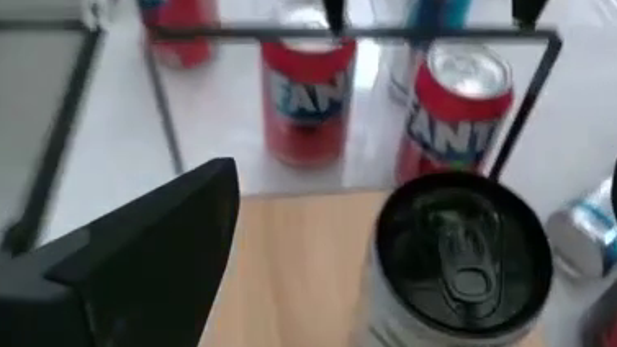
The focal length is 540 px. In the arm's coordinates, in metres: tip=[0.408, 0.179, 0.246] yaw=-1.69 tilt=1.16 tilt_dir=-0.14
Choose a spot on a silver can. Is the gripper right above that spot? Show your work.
Silver can: pixel (460, 259)
Spot straight below the gripper: (401, 311)
Error right in the picture ≈ 0.018 m
Error up in the picture ≈ 0.016 m
Picture right, in the arm's axes = (cos(yaw), sin(yaw)) = (cos(-1.69), sin(-1.69)) = (-0.119, -0.993)
Picture up, in the arm's axes = (-sin(yaw), cos(yaw)) = (0.993, -0.119)
Move = error right · picture right + error up · picture up = 0.018 · (-0.119, -0.993) + 0.016 · (0.993, -0.119) = (0.014, -0.020) m
Target = tip + move = (0.408, 0.179) + (0.014, -0.020) = (0.422, 0.159) m
Length of the move = √(0.014² + (-0.020)²) = 0.024 m
Lined up (within 0.02 m)? 0.024 ≥ 0.02, so no
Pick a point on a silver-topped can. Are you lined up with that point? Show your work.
Silver-topped can: pixel (586, 243)
Spot straight below the gripper: (401, 311)
Error right in the picture ≈ 0.142 m
Error up in the picture ≈ 0.121 m
Picture right, in the arm's axes = (cos(yaw), sin(yaw)) = (cos(-1.69), sin(-1.69)) = (-0.119, -0.993)
Picture up, in the arm's axes = (-sin(yaw), cos(yaw)) = (0.993, -0.119)
Move = error right · picture right + error up · picture up = 0.142 · (-0.119, -0.993) + 0.121 · (0.993, -0.119) = (0.103, -0.155) m
Target = tip + move = (0.408, 0.179) + (0.103, -0.155) = (0.511, 0.024) m
Length of the move = √(0.103² + (-0.155)²) = 0.186 m
Lined up (within 0.02 m)? 0.186 ≥ 0.02, so no
